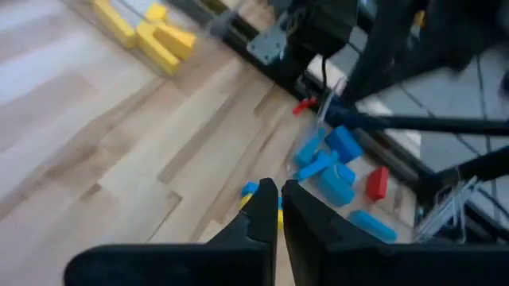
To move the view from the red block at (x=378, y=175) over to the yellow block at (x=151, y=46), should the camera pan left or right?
left
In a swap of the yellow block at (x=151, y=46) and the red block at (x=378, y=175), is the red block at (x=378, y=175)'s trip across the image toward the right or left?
left
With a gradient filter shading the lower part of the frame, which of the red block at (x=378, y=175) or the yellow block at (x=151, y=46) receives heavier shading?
the red block
